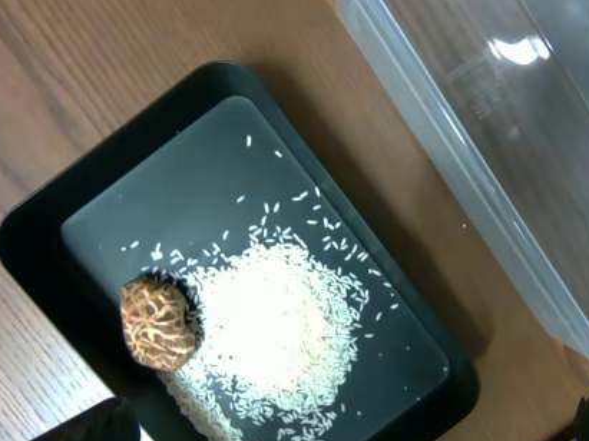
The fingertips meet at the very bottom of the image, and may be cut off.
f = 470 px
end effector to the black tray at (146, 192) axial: 9.0 inches
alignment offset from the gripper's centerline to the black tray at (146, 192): Left: 5.6 inches / down: 1.1 inches
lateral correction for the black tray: Left: 5.6 inches
